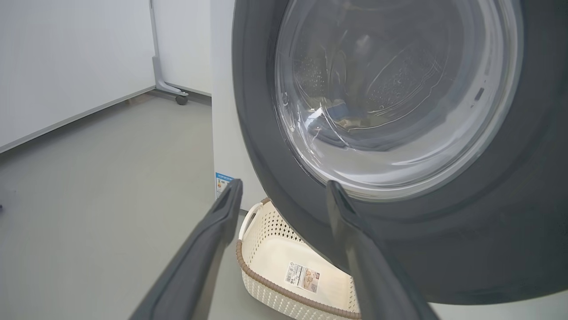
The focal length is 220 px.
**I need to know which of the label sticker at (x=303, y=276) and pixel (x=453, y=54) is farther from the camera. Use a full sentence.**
Ranking the label sticker at (x=303, y=276) and pixel (x=453, y=54) by depth, the farther comes out as the label sticker at (x=303, y=276).

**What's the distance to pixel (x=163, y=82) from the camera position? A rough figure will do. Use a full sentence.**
Looking through the camera, pixel (x=163, y=82) is about 1185 millimetres away.

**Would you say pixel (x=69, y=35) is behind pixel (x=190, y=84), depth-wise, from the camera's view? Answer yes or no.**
no

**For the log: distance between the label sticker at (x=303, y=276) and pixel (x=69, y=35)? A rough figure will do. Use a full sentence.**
From the label sticker at (x=303, y=276) to pixel (x=69, y=35) it is 1107 millimetres.

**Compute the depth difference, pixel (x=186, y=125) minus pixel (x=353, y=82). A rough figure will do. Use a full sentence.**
From the camera, pixel (x=186, y=125) is more distant than pixel (x=353, y=82) by 627 millimetres.

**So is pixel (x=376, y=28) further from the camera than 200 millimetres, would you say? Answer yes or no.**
yes

